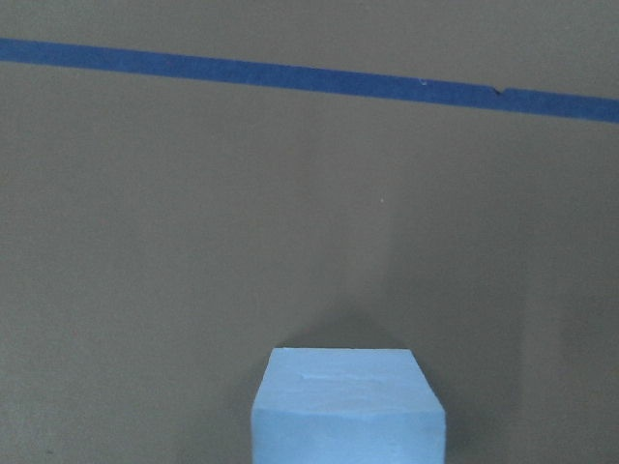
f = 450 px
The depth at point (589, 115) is 19 cm.
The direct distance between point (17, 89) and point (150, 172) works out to 7 cm.
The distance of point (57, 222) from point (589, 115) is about 24 cm.
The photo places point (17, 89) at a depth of 20 cm.
